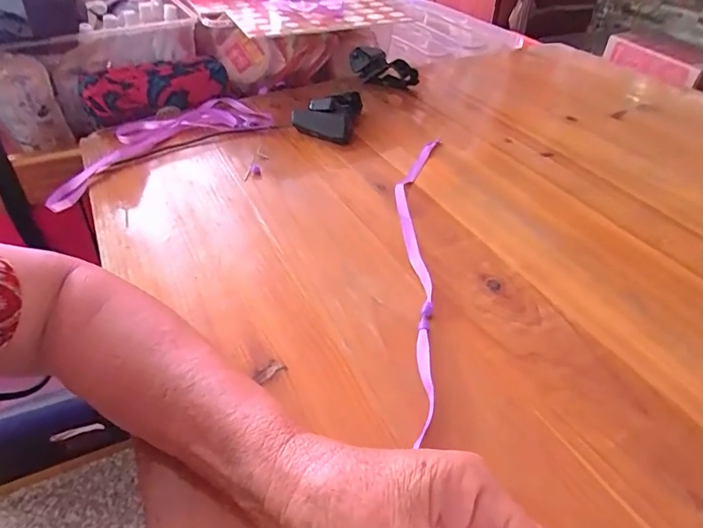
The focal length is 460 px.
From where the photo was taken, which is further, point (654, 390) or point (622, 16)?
point (622, 16)

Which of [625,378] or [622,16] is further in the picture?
[622,16]

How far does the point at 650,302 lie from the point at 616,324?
0.141 feet

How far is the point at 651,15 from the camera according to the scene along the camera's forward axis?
2.17m

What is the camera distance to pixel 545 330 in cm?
33.2

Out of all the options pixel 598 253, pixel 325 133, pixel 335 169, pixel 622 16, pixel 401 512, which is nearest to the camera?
pixel 401 512

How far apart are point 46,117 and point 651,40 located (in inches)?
101.99

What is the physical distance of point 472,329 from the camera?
13.25 inches

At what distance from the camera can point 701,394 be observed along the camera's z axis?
297 mm

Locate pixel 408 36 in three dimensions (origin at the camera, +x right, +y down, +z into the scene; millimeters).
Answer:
(117, -469, 944)

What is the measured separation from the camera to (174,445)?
23.1 cm

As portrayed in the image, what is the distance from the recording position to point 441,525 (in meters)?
0.16

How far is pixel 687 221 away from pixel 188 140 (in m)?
0.55

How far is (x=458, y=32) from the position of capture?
1083 mm

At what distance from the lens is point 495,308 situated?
34.7cm

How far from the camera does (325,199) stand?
45.8cm

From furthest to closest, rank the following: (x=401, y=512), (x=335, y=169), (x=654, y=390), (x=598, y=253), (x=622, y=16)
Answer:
(x=622, y=16)
(x=335, y=169)
(x=598, y=253)
(x=654, y=390)
(x=401, y=512)

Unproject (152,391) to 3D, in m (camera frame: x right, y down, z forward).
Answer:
(-0.102, 0.065, 0.234)

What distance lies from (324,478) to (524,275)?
26.9 centimetres

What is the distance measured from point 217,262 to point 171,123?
27.6 centimetres

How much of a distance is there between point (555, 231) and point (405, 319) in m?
0.18

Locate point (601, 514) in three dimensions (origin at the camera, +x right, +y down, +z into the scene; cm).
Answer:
(13.2, 13.2, 24.2)

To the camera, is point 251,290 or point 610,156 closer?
point 251,290
